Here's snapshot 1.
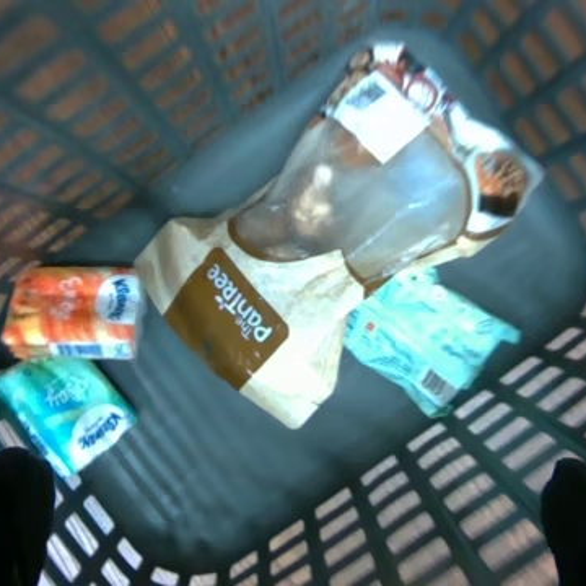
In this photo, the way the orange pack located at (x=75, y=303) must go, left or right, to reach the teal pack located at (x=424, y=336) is right.
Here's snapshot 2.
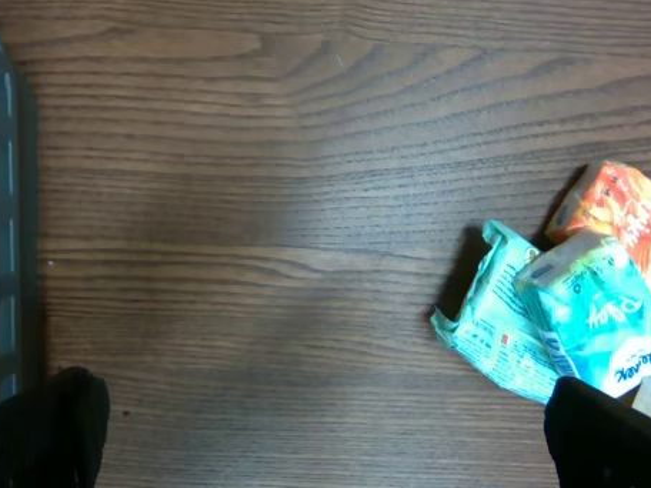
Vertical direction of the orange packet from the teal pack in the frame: up
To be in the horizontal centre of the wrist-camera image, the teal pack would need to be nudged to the left.
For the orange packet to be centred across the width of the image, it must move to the left.
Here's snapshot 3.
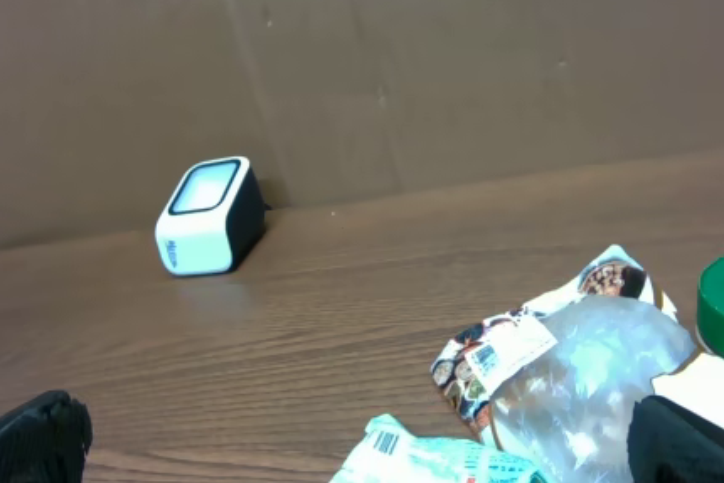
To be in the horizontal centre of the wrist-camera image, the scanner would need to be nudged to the right.
